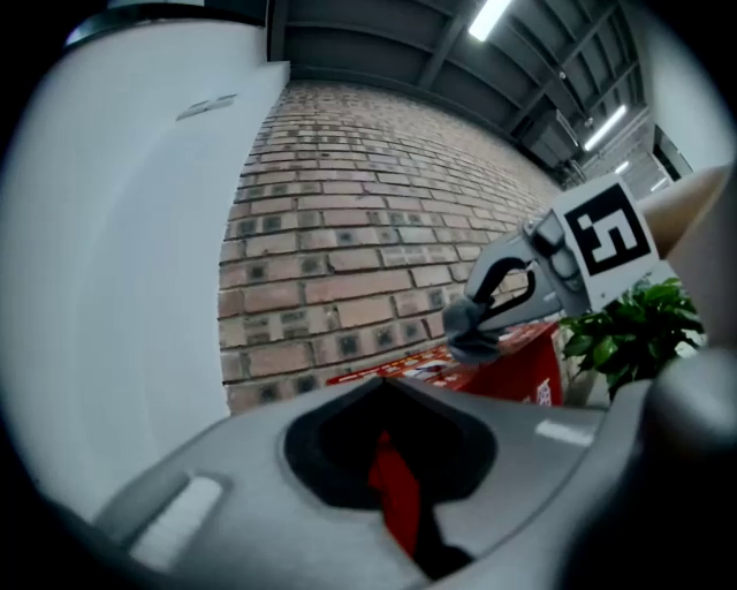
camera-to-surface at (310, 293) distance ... 0.332 m
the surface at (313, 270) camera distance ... 0.349 m
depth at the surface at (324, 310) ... 0.329 m
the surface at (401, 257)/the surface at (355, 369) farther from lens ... the surface at (401, 257)
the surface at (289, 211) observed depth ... 0.378 m
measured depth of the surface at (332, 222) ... 0.397 m
